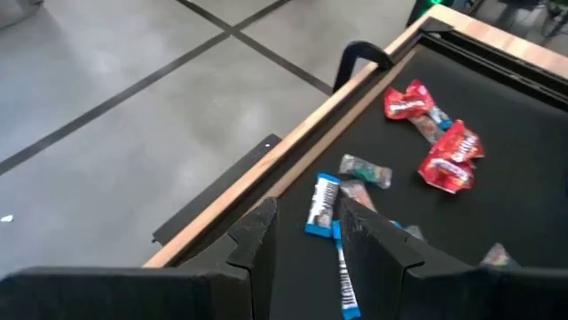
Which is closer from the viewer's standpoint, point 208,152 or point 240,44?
point 208,152

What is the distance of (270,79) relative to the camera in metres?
1.808

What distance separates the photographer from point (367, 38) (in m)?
2.079

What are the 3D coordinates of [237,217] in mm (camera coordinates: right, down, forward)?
(-66, 74, 391)

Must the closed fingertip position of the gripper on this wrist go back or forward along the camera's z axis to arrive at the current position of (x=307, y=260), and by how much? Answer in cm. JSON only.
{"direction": "forward", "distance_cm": 26.0}

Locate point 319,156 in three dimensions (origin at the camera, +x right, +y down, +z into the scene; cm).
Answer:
(5.4, -1.0, 45.7)

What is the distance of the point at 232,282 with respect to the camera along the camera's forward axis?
0.041 metres

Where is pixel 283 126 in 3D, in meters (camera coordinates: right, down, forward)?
(-0.013, -0.199, 1.607)

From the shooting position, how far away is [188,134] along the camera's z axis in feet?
5.092

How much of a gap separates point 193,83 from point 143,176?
2.226ft

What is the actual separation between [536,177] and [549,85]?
238 mm

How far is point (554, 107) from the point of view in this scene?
530 mm

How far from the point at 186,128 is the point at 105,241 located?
0.674 meters

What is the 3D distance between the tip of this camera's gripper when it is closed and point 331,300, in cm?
28.1

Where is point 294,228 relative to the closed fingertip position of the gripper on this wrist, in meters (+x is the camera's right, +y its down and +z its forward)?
(0.001, 0.071, 0.282)

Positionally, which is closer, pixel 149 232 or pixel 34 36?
pixel 149 232

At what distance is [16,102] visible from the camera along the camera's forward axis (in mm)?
1643

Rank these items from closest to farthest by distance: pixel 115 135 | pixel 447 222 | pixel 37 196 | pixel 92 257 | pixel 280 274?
pixel 280 274
pixel 447 222
pixel 92 257
pixel 37 196
pixel 115 135

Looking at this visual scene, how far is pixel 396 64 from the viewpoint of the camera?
0.569 m

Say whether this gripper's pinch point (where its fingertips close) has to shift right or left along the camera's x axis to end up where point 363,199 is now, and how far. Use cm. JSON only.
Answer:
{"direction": "right", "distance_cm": 10.0}

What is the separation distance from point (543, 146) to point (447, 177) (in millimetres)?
207

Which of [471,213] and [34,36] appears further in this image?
[34,36]

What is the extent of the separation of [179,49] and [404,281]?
7.139ft

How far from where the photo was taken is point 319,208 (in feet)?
1.289

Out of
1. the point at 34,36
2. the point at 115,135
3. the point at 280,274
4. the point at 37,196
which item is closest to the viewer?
the point at 280,274

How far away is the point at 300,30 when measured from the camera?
2102mm

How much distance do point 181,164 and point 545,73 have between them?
1381mm
